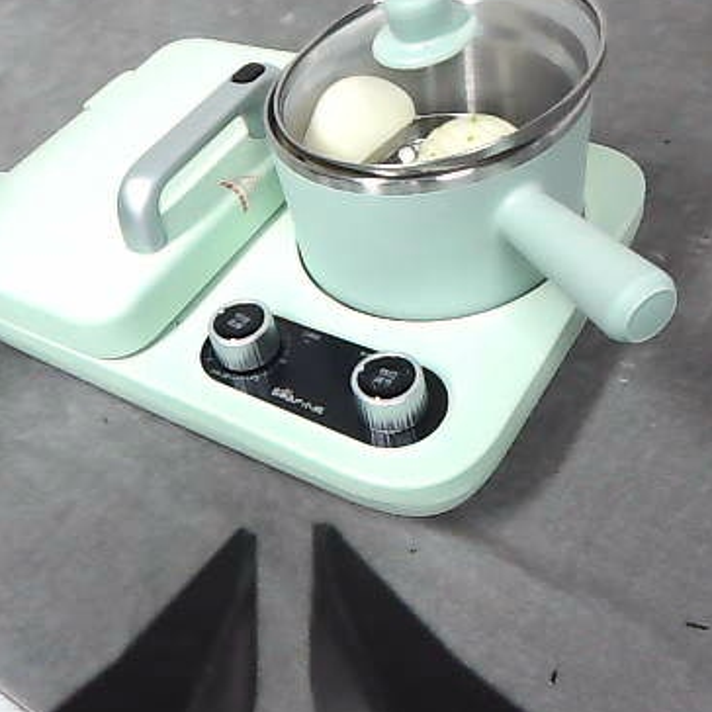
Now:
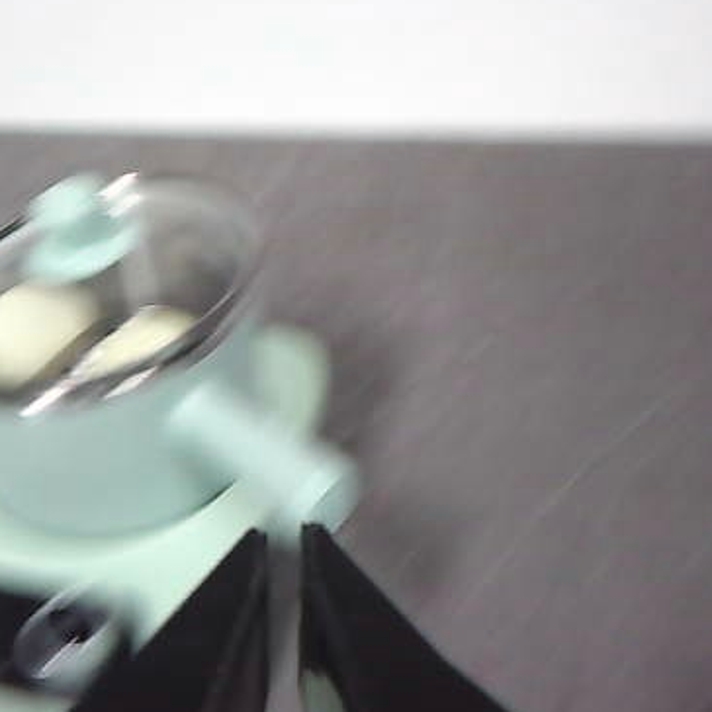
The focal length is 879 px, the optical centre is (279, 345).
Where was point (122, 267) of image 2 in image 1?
[462, 59]
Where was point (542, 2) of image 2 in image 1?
out of view
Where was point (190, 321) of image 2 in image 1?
[525, 119]
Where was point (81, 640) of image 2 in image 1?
[391, 395]
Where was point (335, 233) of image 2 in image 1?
[673, 47]
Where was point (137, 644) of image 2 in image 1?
[441, 416]
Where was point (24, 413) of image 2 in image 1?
[363, 190]
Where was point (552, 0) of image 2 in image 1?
out of view
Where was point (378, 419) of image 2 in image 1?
[694, 247]
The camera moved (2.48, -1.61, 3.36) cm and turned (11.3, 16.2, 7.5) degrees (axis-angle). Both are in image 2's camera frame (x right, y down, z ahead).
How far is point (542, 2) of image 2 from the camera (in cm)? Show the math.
Match in image 1: out of view, so can't triangulate
Depth by eye ≈ 73.0 cm
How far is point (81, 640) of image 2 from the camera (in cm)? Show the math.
Match in image 1: (391, 395)
Lens distortion: small
Without the rotation = (391, 395) rotated by (-11.3, -16.2, -7.5) degrees = (158, 575)
Disparity in x = 158 − 81 = 77 px
Pixels from centre = 158 − 279 = -121 px
Depth = (focal length × move right − pixels from centre × move ahead) / disparity = (879 × 2.48 − (-121) × 3.36) / 77 = (2179.92 − (-406.56)) / 77 = 2586.48 / 77 = 33.6 cm
